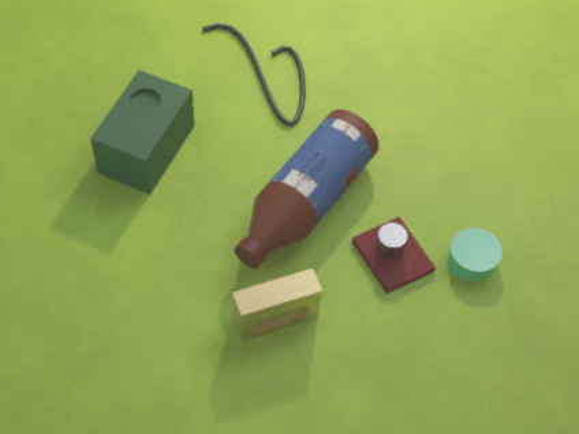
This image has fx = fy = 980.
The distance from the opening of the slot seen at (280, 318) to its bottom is 3mm.
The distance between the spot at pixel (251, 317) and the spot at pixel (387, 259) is 163mm.
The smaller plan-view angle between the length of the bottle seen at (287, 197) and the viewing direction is 31 degrees.
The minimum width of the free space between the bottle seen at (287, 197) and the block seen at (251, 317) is 31mm.
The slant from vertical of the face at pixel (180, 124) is 0 degrees.
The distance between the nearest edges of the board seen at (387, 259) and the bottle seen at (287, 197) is 35mm.
